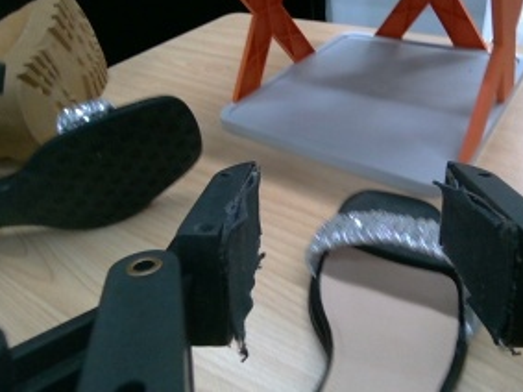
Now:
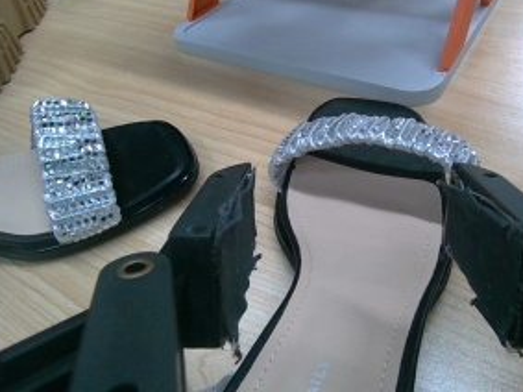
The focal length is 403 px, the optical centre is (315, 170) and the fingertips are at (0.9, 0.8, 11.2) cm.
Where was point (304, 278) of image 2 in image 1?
[336, 363]
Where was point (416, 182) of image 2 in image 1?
[436, 275]
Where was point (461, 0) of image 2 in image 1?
[480, 96]
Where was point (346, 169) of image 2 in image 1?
[373, 258]
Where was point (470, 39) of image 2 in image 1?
[487, 134]
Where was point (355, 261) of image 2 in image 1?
[381, 349]
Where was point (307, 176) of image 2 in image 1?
[339, 263]
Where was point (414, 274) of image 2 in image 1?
[432, 366]
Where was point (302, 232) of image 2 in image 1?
[334, 318]
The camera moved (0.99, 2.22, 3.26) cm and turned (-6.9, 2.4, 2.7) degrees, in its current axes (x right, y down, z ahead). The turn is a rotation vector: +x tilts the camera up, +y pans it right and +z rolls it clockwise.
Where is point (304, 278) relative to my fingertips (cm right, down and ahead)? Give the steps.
In image 1: (336, 363)
Lens distortion: small
Without the rotation = (336, 363) rotated by (6.9, -2.4, -2.7) degrees = (326, 305)
Disparity in y = 305 - 278 = 27 px
Pixels from centre = 305 - 170 = 135 px
Depth = (focal length × move down - pixels from centre × move ahead) / disparity = (403 × 2.22 - 135 × 3.26) / 27 = (894.66 - 440.1) / 27 = 454.56 / 27 = 16.8 cm
Right of the camera = (x - centre x) × depth / focal length = (304 - 315) × 16.8 / 403 = -0.5 cm
Down from the camera = (y - centre y) × depth / focal length = (278 - 170) × 16.8 / 403 = 4.5 cm
From the fingertips = (right, down, depth) - fingertips = (-0.5, 4.5, 16.8) - (0.9, 0.8, 11.2) = (-1.4, 3.7, 5.6) cm
Between the fingers? no
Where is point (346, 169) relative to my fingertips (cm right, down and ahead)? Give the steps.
In image 1: (373, 258)
Lens distortion: small
Without the rotation = (373, 258) rotated by (6.9, -2.4, -2.7) degrees = (358, 206)
Disparity in y = 206 - 169 = 37 px
Pixels from centre = 206 - 170 = 36 px
Depth = (focal length × move down - pixels from centre × move ahead) / disparity = (403 × 2.22 - 36 × 3.26) / 37 = (894.66 - 117.36) / 37 = 777.3 / 37 = 21.0 cm
Right of the camera = (x - centre x) × depth / focal length = (346 - 315) × 21.0 / 403 = 1.6 cm
Down from the camera = (y - centre y) × depth / focal length = (169 - 170) × 21.0 / 403 = -0.1 cm
From the fingertips = (right, down, depth) - fingertips = (1.6, -0.1, 21.0) - (0.9, 0.8, 11.2) = (0.7, -0.9, 9.8) cm
Between the fingers? no
